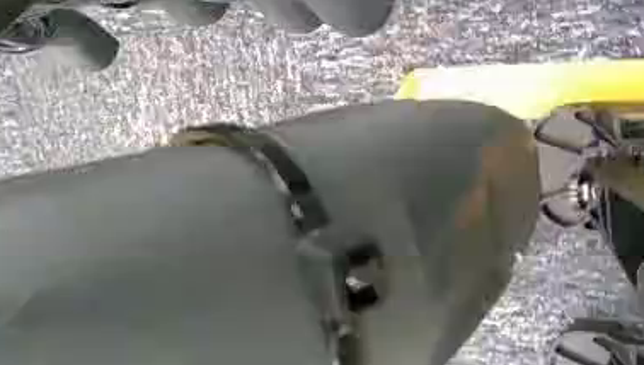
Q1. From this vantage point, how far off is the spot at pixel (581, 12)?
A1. 53.0 cm

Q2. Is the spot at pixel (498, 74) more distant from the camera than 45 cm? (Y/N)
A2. Y

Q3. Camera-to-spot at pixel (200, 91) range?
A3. 72.5 cm

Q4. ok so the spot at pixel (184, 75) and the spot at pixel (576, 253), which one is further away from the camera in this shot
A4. The spot at pixel (184, 75)

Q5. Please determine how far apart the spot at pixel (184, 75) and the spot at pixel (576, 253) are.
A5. 38.8 cm

